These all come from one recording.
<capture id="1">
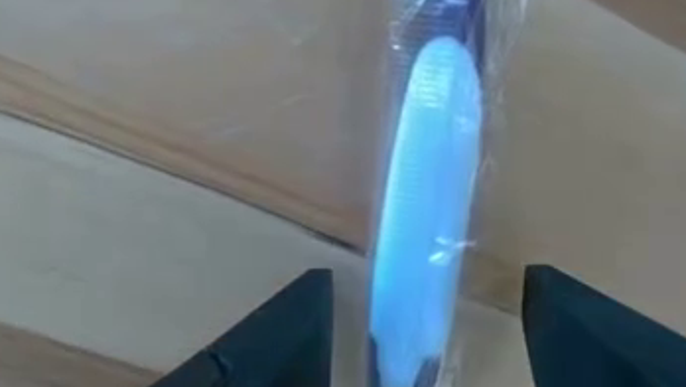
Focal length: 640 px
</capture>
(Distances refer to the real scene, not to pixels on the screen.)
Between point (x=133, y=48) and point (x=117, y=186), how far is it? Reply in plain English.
Around 20 mm.
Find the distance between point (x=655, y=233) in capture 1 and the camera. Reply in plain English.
Roughly 101 mm from the viewpoint.
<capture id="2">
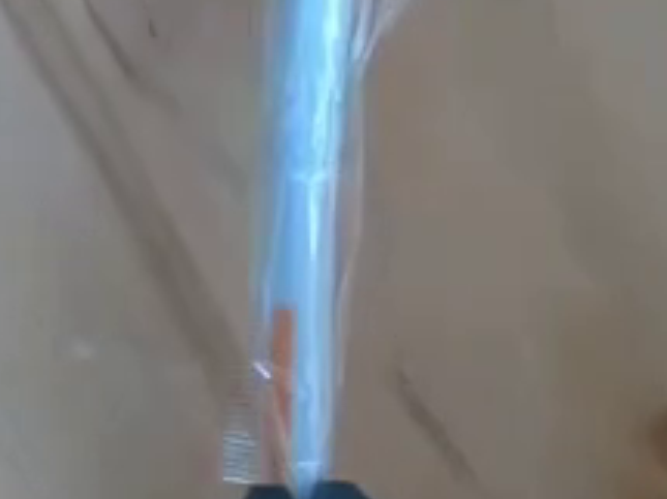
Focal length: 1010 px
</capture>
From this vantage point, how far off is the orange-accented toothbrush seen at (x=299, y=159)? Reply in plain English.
135 mm or so.
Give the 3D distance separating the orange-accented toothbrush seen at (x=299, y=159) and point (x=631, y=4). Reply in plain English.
Estimated: 45 mm.
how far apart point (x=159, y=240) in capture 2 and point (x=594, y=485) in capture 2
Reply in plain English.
roughly 64 mm
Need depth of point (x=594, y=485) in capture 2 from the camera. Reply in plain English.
Its depth is about 123 mm.
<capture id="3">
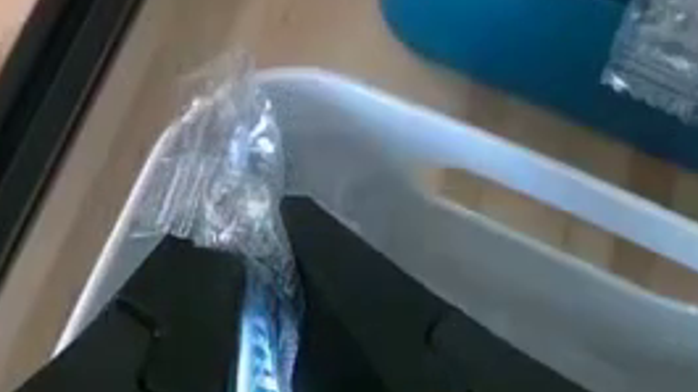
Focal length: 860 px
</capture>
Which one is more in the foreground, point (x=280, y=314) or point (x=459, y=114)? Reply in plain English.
Point (x=280, y=314) is nearer the lens.
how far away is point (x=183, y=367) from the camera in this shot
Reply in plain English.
About 65 mm.
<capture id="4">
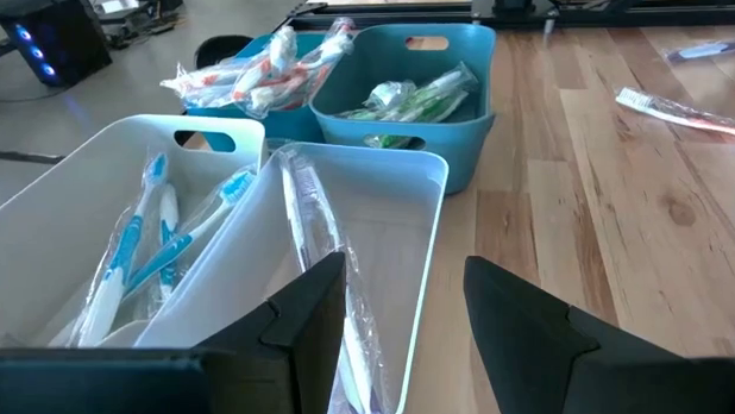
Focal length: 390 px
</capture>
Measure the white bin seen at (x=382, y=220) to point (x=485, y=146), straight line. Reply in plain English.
Approximately 140 mm.
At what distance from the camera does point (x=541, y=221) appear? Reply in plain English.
Around 294 mm.
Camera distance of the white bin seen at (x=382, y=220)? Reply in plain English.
Approximately 308 mm.
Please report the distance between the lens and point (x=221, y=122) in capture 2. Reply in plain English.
Close to 137 mm.
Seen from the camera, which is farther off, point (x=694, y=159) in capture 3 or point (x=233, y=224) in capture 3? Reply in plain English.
Looks like point (x=694, y=159) in capture 3.
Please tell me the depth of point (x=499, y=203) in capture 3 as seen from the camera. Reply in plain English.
Somewhere near 204 mm.
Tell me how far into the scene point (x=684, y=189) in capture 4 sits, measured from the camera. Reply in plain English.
It's 304 mm away.
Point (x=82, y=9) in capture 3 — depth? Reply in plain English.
I'd estimate 200 mm.
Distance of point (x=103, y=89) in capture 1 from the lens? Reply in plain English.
Roughly 89 mm.
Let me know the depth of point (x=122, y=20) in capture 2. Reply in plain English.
The camera is 141 mm from point (x=122, y=20) in capture 2.
